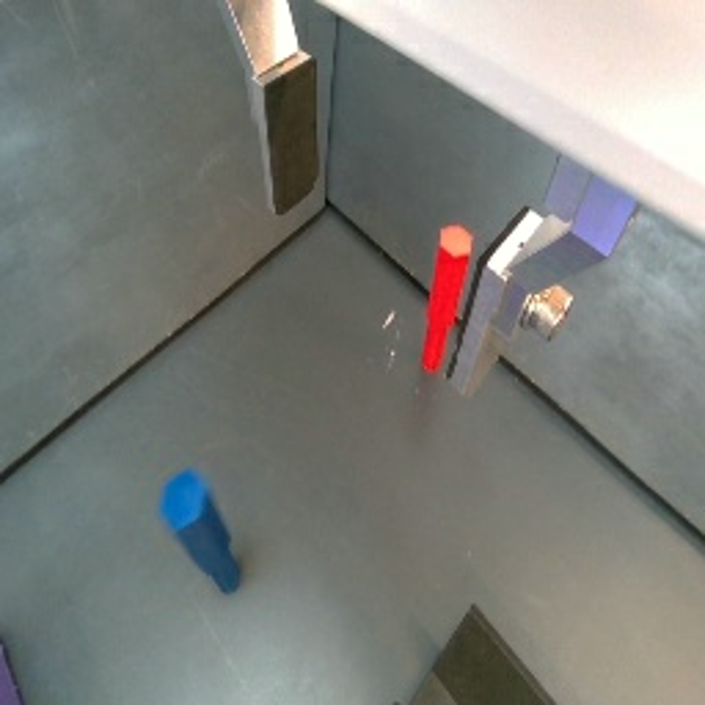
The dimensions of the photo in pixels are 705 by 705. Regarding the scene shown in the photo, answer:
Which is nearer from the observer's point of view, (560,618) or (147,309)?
(560,618)

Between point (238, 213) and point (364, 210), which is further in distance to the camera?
point (364, 210)

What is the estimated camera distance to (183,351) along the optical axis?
0.362 metres

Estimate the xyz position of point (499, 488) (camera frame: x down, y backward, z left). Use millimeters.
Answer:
(72, -307, -111)

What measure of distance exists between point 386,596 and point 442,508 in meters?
0.060

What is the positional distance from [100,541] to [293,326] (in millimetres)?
186

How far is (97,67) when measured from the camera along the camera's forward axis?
323mm

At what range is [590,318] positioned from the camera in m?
0.315

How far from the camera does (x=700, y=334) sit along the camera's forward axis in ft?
0.910

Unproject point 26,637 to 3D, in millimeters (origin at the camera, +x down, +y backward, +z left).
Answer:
(130, -263, 195)

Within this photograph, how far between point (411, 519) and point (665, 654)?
0.161 m

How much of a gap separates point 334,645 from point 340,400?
132mm

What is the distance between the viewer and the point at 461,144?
347 millimetres

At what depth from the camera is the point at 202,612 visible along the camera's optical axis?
270 mm

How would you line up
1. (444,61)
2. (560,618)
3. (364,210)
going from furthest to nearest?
(364,210), (560,618), (444,61)

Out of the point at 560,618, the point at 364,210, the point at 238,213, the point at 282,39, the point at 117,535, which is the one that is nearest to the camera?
the point at 282,39

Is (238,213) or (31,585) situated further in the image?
(238,213)

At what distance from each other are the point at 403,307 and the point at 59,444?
28.7 centimetres

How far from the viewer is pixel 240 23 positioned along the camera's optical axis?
0.385 feet

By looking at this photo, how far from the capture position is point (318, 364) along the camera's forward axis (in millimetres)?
356

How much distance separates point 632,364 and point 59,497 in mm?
413

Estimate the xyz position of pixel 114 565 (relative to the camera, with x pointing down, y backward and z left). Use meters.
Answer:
(0.104, -0.282, 0.152)

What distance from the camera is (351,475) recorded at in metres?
0.312
